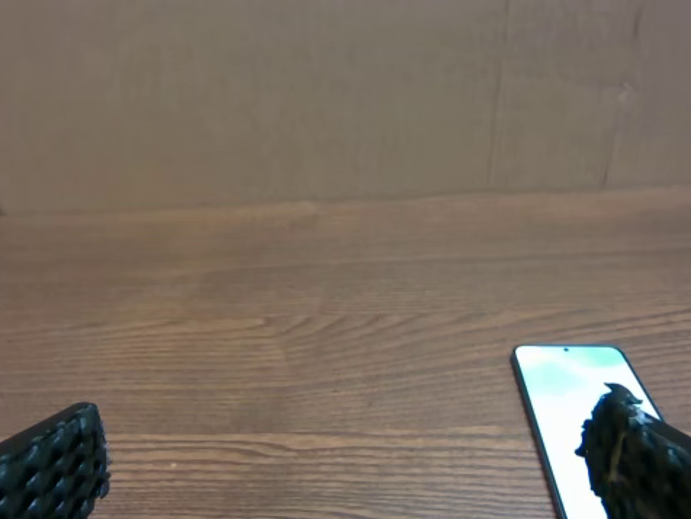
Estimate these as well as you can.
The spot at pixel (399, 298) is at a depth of 16 in.
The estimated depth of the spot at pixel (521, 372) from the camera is 13 in.
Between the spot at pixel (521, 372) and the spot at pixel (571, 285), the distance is 5 in.
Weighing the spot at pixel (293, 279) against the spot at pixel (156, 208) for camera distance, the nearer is the spot at pixel (293, 279).
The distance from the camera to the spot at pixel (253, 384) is 13 in.
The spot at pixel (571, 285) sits 17 in from the camera.
